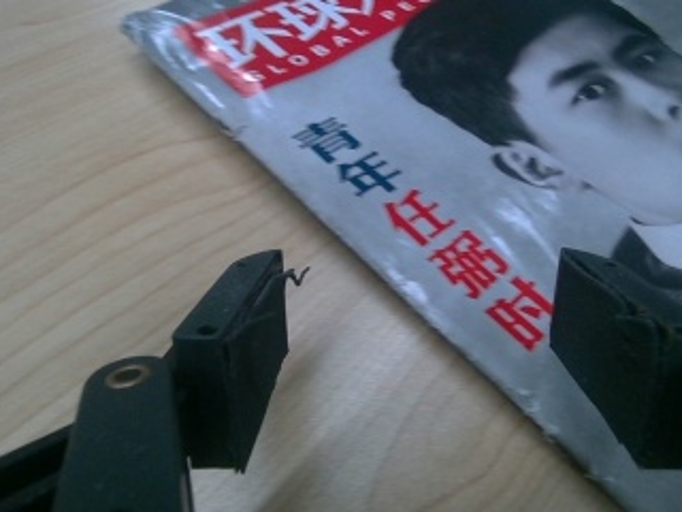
If I drew a straight line from the spot at (659, 193) to the magazine at pixel (578, 150), how long would it be (centimetres)? Roughly is fine.
-> 3 centimetres.
How far into the scene is the magazine at pixel (578, 150), counting from the camera?
A. 15 centimetres B. 28 centimetres
-> A.
Camera distance of the spot at (363, 114)?
A. 39 centimetres B. 10 centimetres C. 16 centimetres D. 25 centimetres
-> C.
